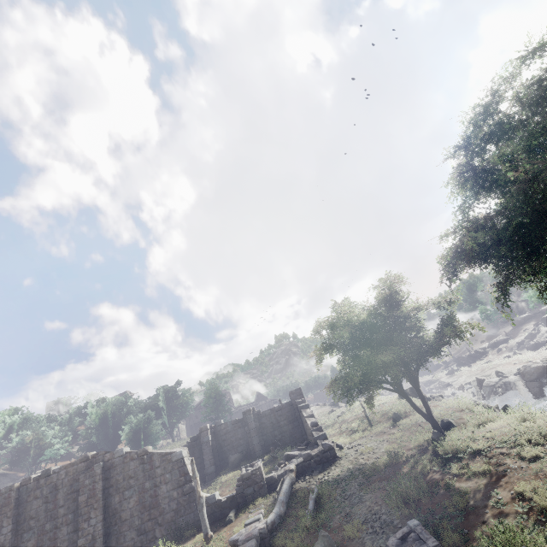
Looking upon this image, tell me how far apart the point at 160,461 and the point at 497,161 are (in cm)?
2312

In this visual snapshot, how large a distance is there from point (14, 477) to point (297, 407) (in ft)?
250

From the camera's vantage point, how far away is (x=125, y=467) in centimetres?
1716

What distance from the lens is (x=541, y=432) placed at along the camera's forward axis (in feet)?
36.6

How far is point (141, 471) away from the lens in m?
17.0

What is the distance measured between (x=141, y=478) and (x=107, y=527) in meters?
2.70

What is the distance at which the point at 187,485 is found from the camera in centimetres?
1659

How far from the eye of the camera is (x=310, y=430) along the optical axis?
19781 millimetres

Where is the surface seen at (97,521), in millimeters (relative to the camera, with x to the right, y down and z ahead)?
(-10053, 14142, 15578)

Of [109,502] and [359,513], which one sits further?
[109,502]

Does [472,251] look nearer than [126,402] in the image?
Yes

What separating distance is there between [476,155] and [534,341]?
69.1 meters

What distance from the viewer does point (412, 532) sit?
27.5 feet

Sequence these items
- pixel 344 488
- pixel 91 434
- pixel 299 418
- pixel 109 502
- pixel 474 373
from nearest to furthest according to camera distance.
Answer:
1. pixel 344 488
2. pixel 109 502
3. pixel 299 418
4. pixel 91 434
5. pixel 474 373

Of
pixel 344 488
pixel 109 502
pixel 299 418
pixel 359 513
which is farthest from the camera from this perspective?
pixel 299 418

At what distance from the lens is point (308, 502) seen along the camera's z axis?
44.2 feet

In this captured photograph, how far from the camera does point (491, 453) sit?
10961 mm

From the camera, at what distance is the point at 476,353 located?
78.4 m

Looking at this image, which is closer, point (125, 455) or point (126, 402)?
point (125, 455)

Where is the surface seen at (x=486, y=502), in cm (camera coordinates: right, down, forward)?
(670, 721, 859)

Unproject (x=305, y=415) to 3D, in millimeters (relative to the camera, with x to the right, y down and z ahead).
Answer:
(2540, 11276, 21672)

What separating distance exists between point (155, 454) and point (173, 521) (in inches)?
147

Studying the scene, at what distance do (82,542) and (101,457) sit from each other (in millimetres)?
3911
